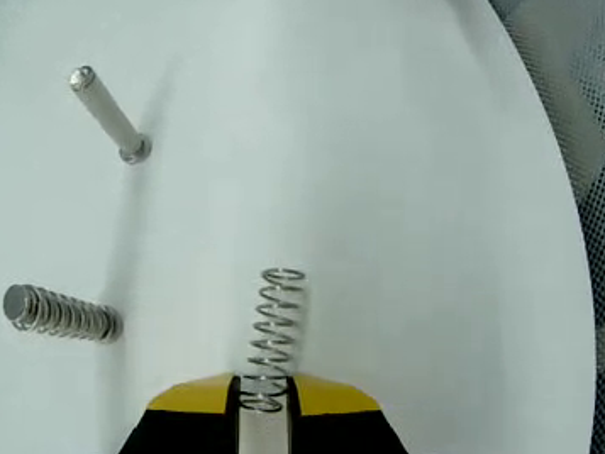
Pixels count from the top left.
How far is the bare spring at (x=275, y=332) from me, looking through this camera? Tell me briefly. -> Approximately 13.7 centimeters.
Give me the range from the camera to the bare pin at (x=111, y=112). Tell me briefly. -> Depth: 13.6 centimeters.
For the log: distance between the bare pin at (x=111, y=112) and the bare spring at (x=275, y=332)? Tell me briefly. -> They're about 11.8 centimeters apart.
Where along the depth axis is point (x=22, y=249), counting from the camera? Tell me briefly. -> Its depth is about 15.0 centimeters.
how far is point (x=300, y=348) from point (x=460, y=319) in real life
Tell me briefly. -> Around 6.8 centimeters, point to point.
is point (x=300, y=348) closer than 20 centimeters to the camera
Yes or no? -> yes
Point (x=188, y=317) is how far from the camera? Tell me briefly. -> Close to 13.9 centimeters.
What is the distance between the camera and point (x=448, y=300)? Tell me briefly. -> About 14.1 centimeters.
